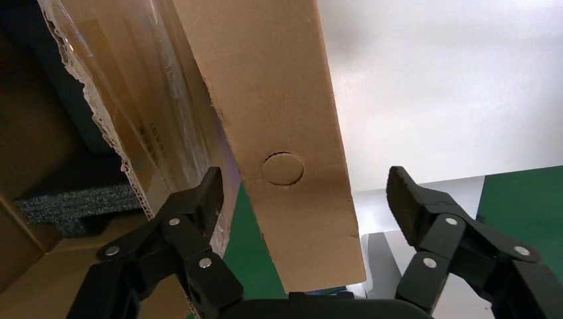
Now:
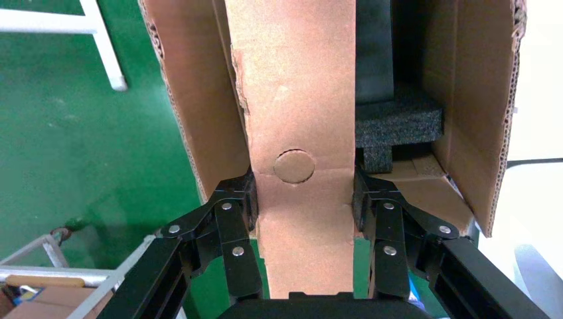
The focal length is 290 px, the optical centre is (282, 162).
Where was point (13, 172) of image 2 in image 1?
out of view
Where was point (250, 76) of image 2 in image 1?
moved
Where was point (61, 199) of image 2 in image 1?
out of view
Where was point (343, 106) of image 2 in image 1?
moved
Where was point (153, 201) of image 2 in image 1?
hidden
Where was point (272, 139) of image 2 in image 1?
moved
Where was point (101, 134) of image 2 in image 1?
out of view
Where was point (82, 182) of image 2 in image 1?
out of view
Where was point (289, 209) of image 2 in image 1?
moved
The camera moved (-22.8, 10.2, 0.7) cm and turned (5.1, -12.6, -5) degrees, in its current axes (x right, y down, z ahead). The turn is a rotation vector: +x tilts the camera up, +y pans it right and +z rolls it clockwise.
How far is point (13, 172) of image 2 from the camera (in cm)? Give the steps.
In image 1: out of view, so can't triangulate
Depth ~ 158.1 cm
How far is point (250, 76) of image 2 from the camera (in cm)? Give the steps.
In image 1: it moved, so can't triangulate
Depth ~ 13.3 cm
